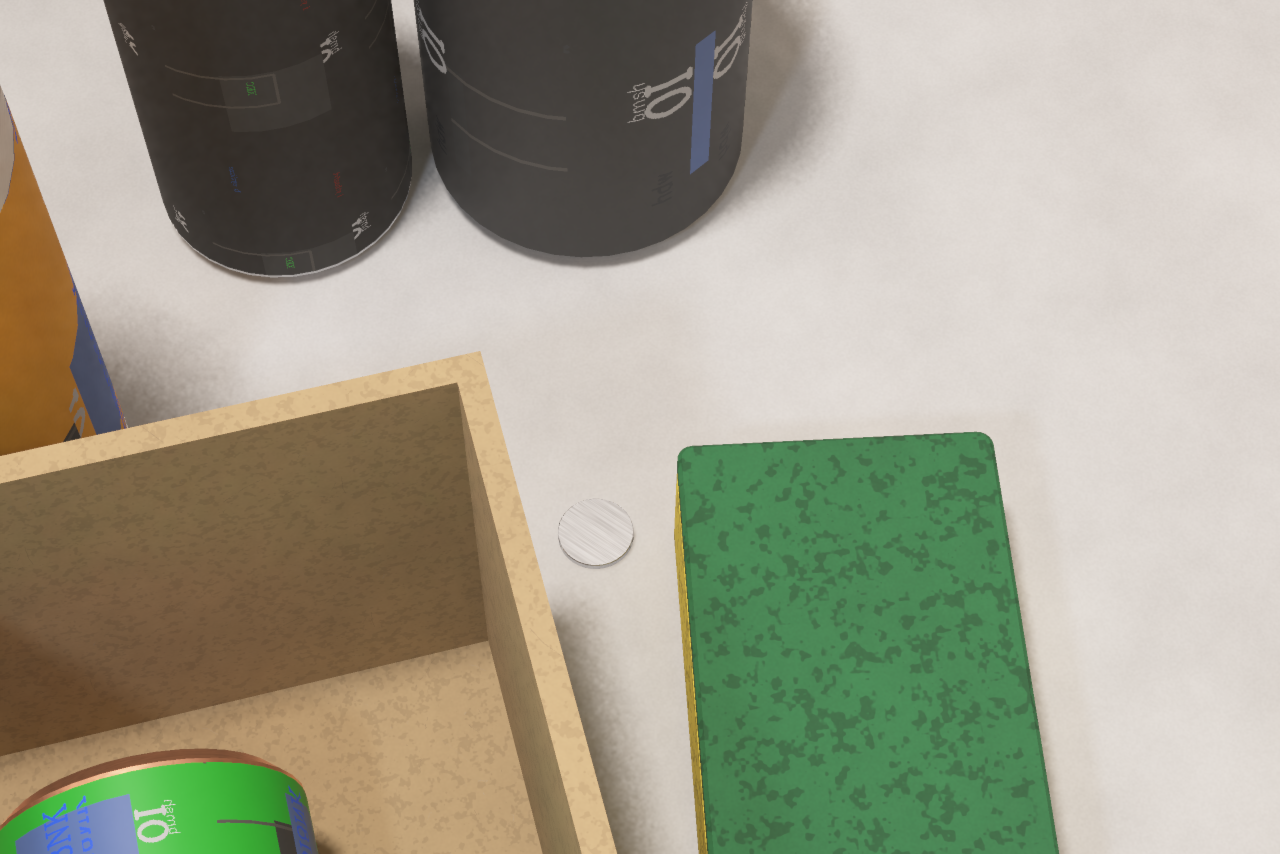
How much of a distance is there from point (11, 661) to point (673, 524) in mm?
161

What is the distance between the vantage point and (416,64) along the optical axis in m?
0.625

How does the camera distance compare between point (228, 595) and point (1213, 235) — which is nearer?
point (228, 595)

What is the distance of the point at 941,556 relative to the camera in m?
0.505

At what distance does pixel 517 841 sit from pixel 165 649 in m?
0.089

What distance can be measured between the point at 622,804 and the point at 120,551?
0.133 meters

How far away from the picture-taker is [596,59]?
20.39 inches

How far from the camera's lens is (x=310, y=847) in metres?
0.467

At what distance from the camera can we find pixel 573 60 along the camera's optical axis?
0.518 m

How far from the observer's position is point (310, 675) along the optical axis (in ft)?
1.725

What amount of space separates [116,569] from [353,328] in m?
0.137

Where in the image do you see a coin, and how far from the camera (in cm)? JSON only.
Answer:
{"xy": [595, 533], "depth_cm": 55.0}

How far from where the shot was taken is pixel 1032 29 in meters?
0.633

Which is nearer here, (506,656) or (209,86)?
(506,656)

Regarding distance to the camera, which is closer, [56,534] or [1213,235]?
[56,534]

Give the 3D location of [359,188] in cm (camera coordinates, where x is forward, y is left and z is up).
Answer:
(56.7, 7.0, 5.9)

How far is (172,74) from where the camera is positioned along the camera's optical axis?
518 millimetres

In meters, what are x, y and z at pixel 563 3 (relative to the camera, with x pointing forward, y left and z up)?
(0.501, 0.017, 0.093)
